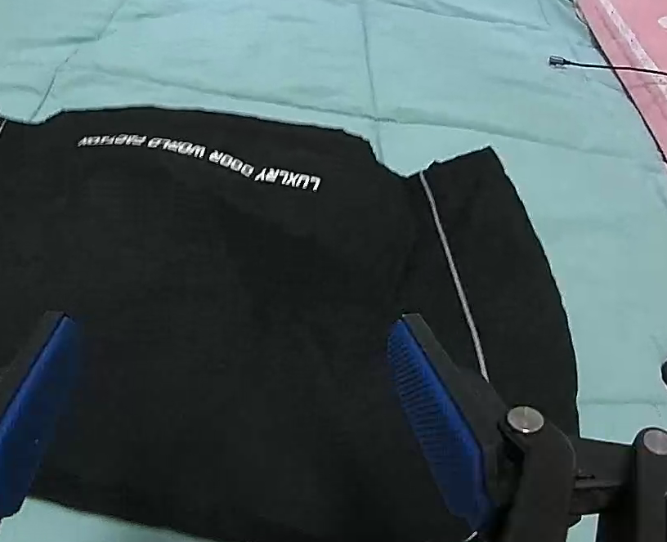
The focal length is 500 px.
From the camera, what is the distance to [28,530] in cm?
21.8

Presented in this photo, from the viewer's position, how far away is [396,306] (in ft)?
1.05

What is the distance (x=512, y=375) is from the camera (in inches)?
11.02

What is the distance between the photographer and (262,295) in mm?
282

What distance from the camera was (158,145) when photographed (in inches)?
12.52

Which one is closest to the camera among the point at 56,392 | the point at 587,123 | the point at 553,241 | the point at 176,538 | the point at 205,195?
the point at 56,392

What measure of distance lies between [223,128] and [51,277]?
0.16m

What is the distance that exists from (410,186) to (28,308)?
0.28 meters

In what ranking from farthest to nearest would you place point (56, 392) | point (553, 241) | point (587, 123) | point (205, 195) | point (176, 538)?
point (587, 123) → point (553, 241) → point (205, 195) → point (176, 538) → point (56, 392)

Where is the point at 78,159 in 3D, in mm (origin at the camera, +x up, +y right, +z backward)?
(74, -171, -312)

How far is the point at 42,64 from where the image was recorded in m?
0.50

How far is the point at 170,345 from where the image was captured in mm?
251

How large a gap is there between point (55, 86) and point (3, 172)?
0.22 meters

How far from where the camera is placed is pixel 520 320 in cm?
30.5

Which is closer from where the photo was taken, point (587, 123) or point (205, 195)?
point (205, 195)

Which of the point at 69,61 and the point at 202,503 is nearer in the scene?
the point at 202,503

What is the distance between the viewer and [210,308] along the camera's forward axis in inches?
10.48

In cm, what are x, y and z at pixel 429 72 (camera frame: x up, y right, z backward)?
(23.8, 12.6, -59.5)

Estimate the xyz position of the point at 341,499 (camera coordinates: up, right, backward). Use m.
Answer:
(-0.122, 0.009, -0.258)

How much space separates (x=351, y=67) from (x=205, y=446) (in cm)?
47.0

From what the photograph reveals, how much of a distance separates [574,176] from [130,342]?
18.91 inches

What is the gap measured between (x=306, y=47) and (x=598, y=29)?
55.7cm

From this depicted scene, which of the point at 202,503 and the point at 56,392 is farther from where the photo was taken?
the point at 202,503
